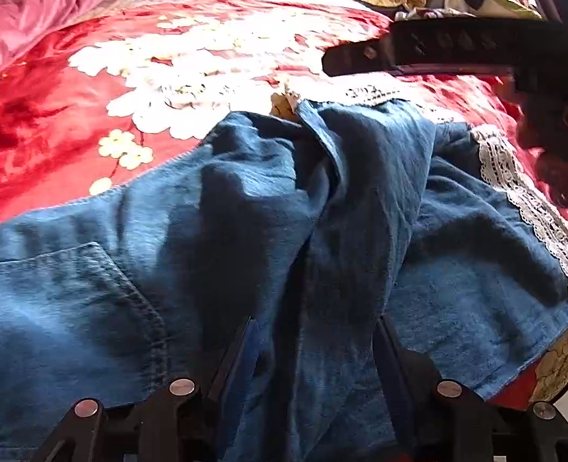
**Question:** Quick one: depth of the surface at (x=385, y=407)?
**Answer:** 133 mm.

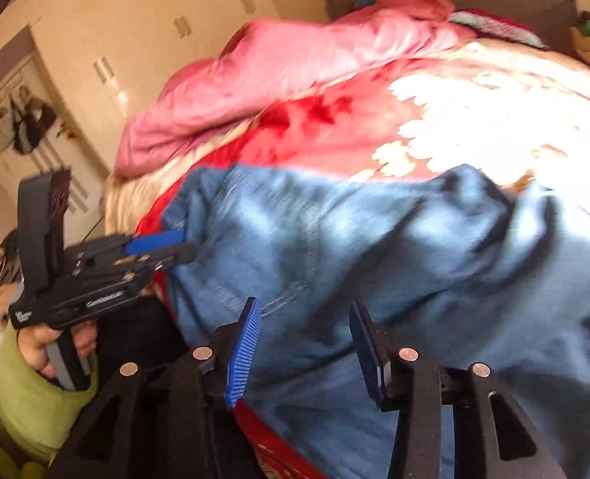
**Question:** Quick one: depth of the surface at (x=227, y=158)?
**Answer:** 345 mm.

